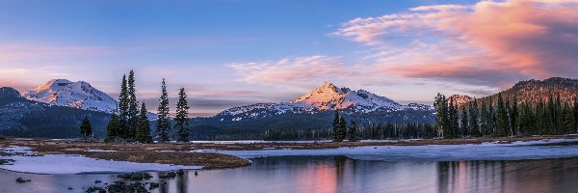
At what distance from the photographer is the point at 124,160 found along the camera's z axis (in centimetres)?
5919

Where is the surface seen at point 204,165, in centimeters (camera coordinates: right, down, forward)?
(-980, 801, 5800)

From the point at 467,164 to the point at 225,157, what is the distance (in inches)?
1205

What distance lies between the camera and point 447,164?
2372 inches

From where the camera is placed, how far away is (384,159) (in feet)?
233

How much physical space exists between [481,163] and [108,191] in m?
45.0

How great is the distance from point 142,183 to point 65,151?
41977 millimetres

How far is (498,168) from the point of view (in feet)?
172

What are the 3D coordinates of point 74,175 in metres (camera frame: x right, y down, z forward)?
(-19.11, 7.00, 44.47)

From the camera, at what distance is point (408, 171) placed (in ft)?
169

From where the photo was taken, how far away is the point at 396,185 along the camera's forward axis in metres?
38.6

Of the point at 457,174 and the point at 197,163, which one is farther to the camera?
the point at 197,163

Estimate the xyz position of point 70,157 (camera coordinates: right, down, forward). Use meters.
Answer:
(-26.22, 7.35, 59.94)

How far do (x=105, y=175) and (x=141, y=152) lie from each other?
65.7ft

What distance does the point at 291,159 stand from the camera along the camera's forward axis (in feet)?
250

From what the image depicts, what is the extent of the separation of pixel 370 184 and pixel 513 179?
12.0 m

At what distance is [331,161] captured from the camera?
70750 mm

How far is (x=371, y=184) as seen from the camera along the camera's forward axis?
39.2m

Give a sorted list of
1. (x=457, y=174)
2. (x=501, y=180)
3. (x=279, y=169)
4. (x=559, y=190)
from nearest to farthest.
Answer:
(x=559, y=190) < (x=501, y=180) < (x=457, y=174) < (x=279, y=169)

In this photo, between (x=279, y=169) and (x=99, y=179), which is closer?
(x=99, y=179)

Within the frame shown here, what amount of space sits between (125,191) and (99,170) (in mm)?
18246

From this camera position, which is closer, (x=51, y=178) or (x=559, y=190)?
(x=559, y=190)

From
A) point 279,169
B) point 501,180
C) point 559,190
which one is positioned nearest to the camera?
point 559,190
